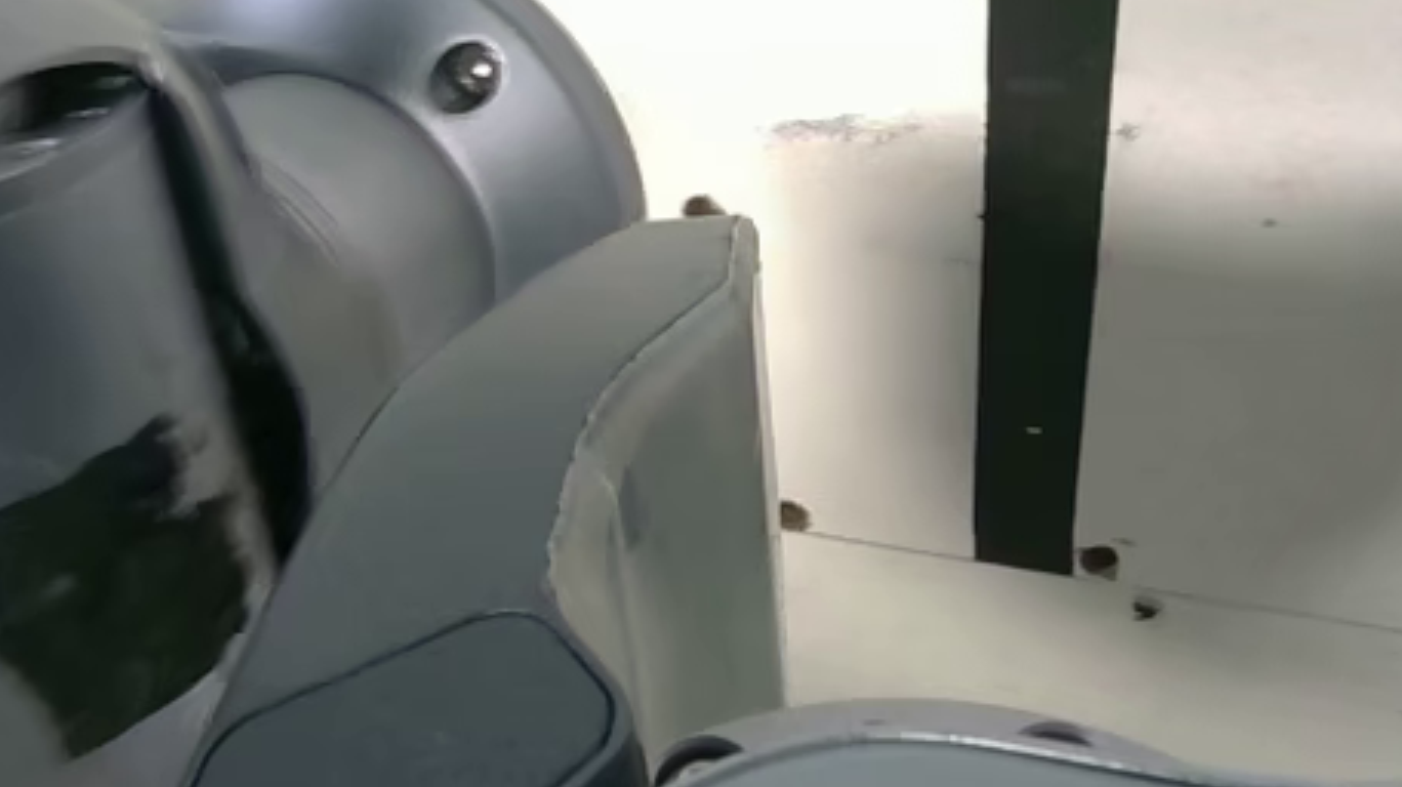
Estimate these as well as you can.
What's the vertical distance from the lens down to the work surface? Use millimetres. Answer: The lens's height over the work surface is 194 mm.
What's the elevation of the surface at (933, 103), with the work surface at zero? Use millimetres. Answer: Relative to the work surface, the height of the surface at (933, 103) is 0 mm.
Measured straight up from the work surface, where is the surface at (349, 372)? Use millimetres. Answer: Relative to the work surface, the height of the surface at (349, 372) is 67 mm.
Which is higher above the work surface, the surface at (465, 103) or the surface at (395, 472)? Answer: The one that's higher is the surface at (395, 472).
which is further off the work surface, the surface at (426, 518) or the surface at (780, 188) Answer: The one that's higher is the surface at (426, 518).
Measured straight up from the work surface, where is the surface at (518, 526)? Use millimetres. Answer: Measured up from the work surface, the surface at (518, 526) is at 140 mm.
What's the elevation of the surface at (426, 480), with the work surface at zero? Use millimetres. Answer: Measured up from the work surface, the surface at (426, 480) is at 137 mm.
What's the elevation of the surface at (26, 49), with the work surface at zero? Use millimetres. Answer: Measured up from the work surface, the surface at (26, 49) is at 94 mm.
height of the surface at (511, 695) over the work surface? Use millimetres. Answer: Relative to the work surface, the height of the surface at (511, 695) is 152 mm.
